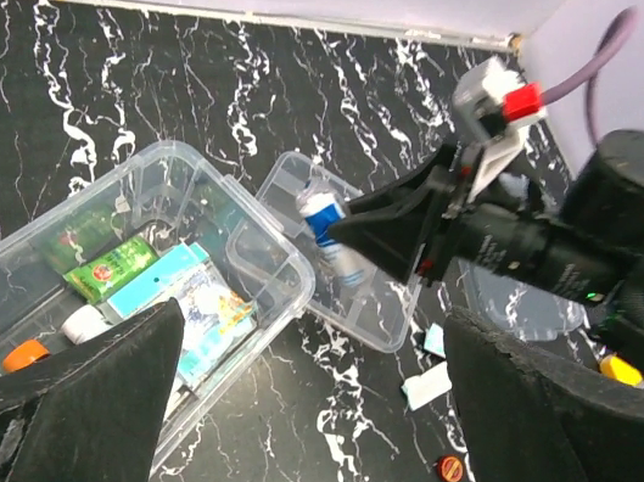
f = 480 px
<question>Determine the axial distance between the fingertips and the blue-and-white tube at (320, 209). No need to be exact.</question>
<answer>approx. 20 cm</answer>
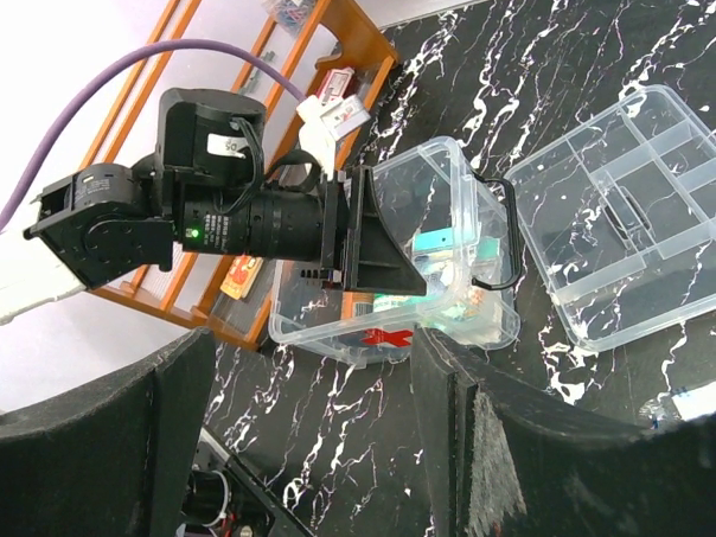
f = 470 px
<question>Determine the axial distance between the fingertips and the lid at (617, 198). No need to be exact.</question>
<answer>approx. 23 cm</answer>
